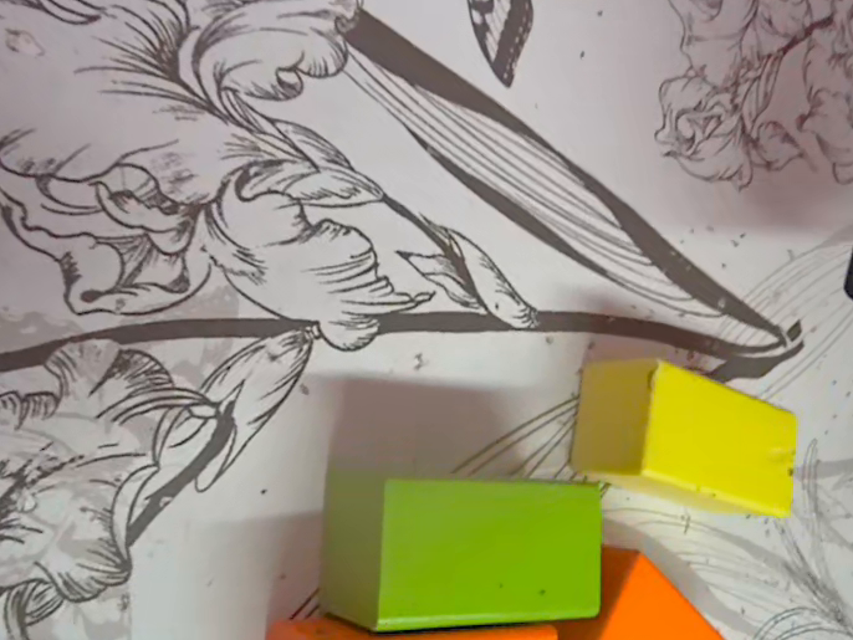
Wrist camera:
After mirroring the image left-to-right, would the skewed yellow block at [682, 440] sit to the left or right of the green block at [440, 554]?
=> left
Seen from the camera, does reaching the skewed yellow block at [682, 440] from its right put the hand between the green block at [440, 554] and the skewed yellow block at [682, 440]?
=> no
